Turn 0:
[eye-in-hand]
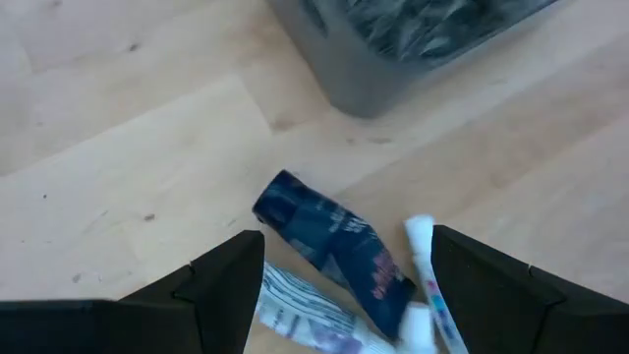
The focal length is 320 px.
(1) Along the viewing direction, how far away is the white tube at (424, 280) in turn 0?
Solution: 17.8 cm
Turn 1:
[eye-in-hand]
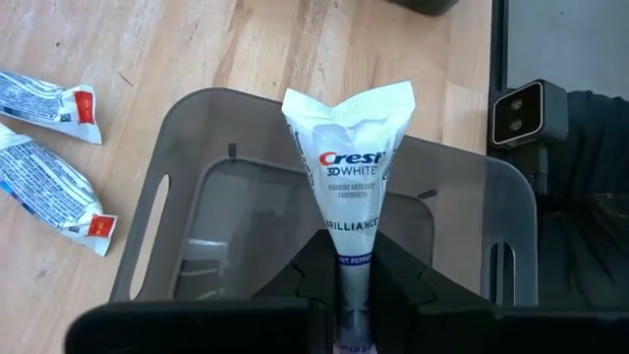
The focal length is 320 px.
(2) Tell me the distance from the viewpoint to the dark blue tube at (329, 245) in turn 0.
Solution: 16.8 cm
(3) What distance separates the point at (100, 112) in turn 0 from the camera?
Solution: 19.8 cm
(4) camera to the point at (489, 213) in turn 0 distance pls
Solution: 20.6 cm
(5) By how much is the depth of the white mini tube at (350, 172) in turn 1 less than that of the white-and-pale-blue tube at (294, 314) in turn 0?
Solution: 8.8 cm
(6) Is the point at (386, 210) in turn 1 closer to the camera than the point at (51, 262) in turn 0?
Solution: nope
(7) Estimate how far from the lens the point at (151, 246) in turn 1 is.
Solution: 15.2 cm
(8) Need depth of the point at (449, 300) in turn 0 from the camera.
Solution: 9.3 cm
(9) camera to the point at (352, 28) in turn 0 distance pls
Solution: 12.7 cm
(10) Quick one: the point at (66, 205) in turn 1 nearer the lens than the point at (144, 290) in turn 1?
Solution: nope
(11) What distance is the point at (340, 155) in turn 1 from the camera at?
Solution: 7.8 cm
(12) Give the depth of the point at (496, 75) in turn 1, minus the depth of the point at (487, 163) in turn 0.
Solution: 9.7 cm
